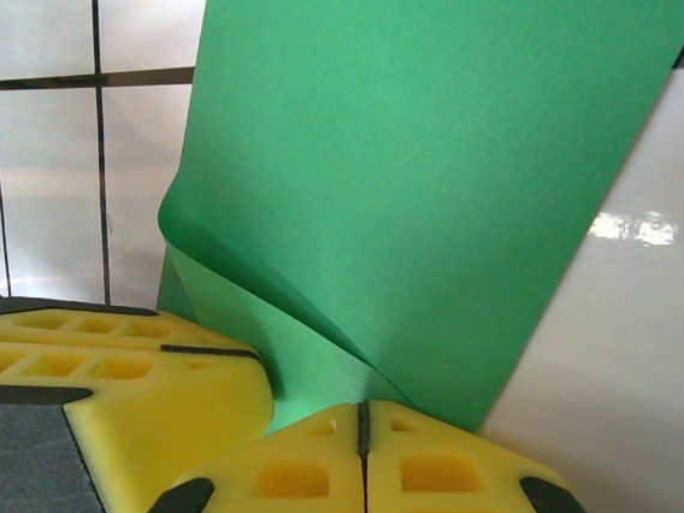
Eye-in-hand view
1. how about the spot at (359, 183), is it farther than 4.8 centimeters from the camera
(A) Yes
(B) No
A
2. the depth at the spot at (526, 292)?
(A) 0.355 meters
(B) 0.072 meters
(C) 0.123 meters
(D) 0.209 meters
B
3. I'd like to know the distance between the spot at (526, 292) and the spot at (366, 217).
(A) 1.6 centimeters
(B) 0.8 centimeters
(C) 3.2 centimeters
C
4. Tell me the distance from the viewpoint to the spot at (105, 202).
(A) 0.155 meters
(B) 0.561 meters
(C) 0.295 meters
A
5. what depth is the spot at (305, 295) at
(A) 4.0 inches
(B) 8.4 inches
A
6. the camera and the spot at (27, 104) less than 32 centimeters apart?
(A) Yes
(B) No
A
